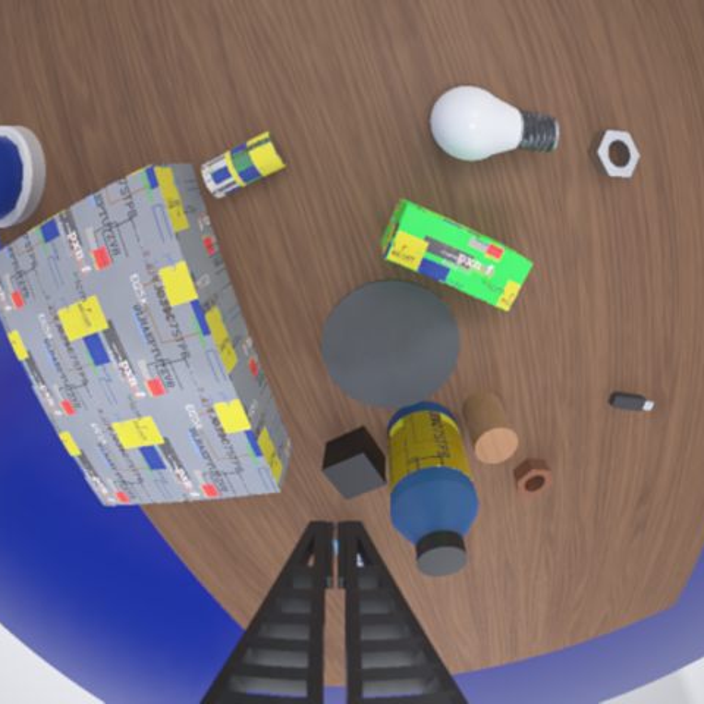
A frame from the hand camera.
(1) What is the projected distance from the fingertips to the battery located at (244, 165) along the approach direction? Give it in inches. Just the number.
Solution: 7.8
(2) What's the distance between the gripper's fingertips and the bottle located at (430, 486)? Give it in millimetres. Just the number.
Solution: 150
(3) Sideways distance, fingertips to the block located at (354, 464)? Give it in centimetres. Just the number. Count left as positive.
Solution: -1.2
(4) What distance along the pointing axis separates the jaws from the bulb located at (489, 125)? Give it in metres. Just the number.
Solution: 0.173
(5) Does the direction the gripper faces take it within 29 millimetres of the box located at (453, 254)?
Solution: No.
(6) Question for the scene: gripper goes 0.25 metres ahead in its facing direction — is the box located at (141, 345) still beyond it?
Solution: No.
